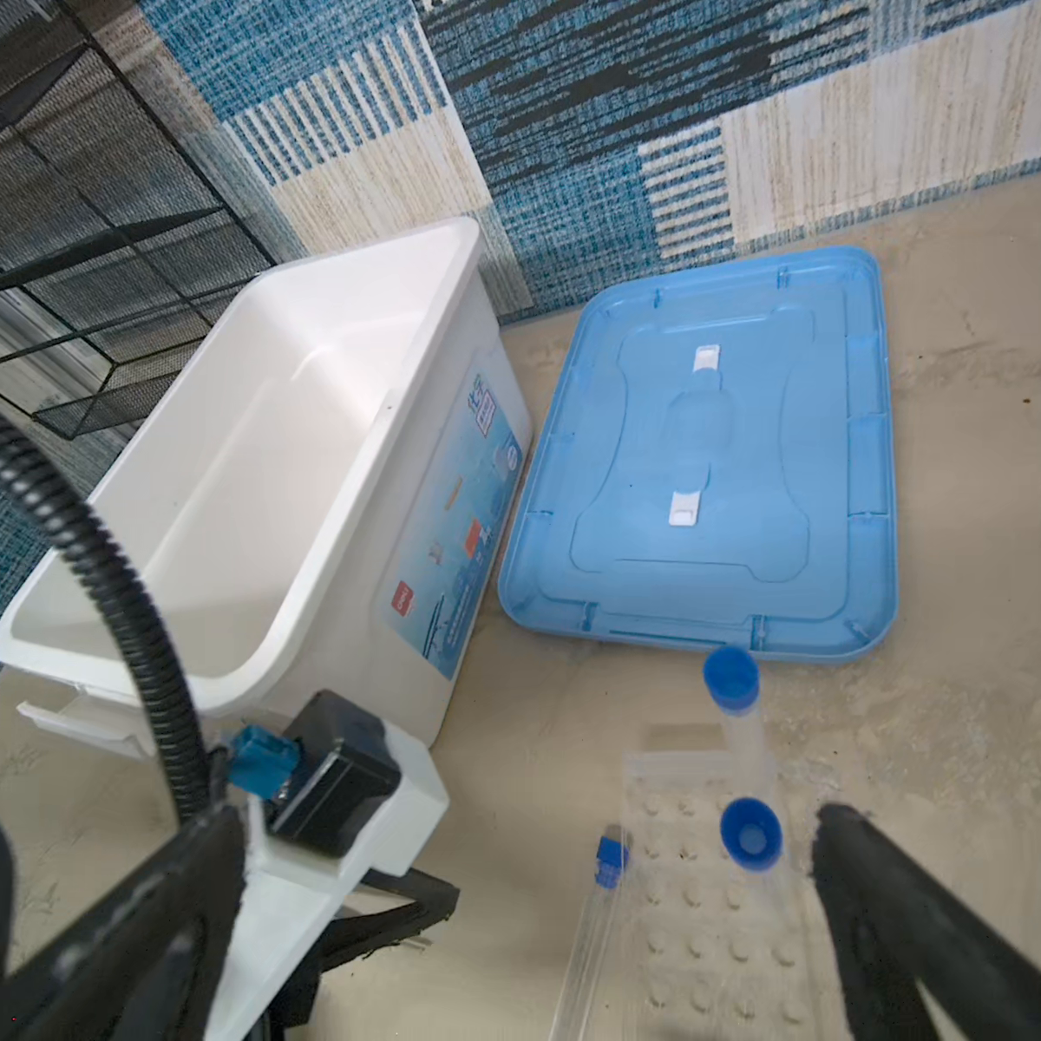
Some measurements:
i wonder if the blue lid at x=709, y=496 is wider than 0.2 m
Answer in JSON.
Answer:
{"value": true}
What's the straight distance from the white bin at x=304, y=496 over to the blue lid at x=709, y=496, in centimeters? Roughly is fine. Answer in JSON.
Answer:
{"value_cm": 34}
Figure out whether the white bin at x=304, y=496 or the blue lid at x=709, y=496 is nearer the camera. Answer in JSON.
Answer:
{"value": "blue lid"}
